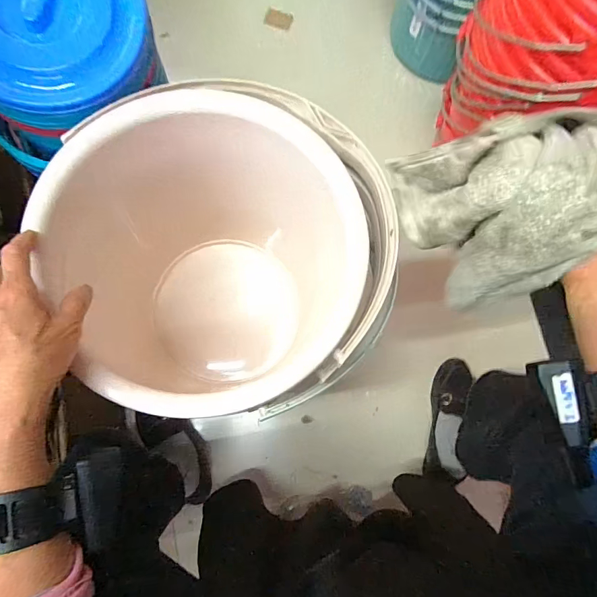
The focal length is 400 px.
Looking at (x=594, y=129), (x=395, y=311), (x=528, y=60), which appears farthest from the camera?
(x=395, y=311)

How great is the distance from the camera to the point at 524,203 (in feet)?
1.084

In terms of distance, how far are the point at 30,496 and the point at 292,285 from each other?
1.491 ft

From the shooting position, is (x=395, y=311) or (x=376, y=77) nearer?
(x=395, y=311)

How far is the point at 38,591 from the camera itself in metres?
0.222

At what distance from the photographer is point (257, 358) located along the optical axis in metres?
0.644

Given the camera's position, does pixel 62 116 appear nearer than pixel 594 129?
No

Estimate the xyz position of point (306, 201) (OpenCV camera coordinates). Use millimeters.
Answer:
(11, -140, 598)

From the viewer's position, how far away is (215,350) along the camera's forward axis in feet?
2.078

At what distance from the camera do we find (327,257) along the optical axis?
0.622 m

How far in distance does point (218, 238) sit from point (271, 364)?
0.712ft

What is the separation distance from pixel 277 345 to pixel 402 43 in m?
0.822

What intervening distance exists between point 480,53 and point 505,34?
0.173 ft

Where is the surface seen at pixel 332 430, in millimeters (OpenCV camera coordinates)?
(72, 289, 838)

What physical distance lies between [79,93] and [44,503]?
44.6cm

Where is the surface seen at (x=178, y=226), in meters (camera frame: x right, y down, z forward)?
(-0.175, -0.102, 0.583)

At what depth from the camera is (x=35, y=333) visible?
0.277 m

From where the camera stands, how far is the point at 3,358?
25.6cm

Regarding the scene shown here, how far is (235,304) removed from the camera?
641 mm

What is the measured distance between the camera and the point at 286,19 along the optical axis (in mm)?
1045

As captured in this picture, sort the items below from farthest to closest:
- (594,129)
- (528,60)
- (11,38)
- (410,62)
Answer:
1. (410,62)
2. (528,60)
3. (11,38)
4. (594,129)

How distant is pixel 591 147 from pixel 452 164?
106mm

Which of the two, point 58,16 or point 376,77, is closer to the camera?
point 58,16
